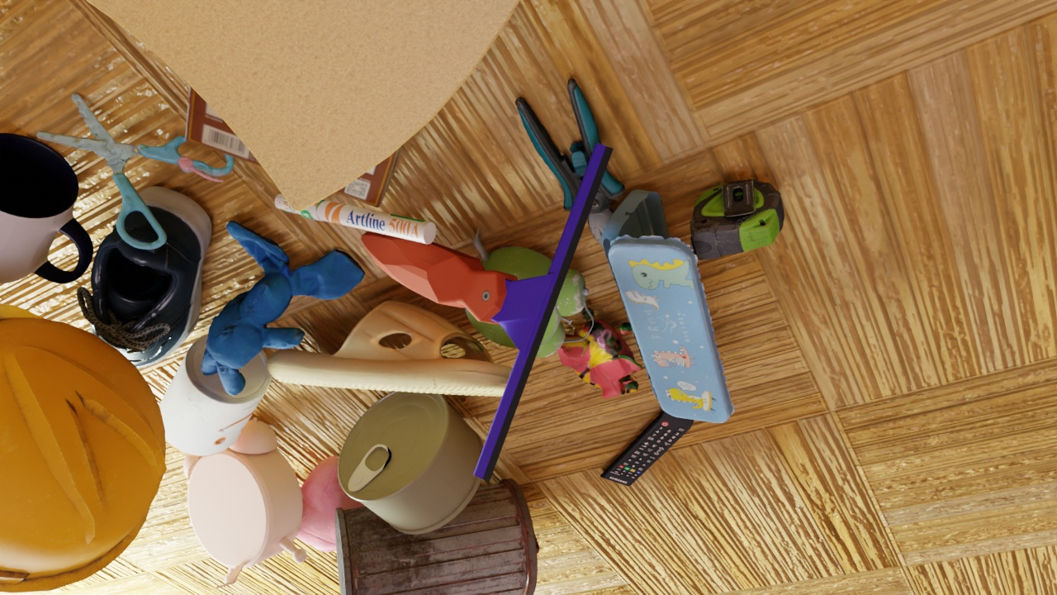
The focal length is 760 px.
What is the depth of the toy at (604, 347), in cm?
67.5
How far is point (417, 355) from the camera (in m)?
0.634
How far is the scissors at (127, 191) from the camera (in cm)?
55.7
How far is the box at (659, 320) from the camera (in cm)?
59.5
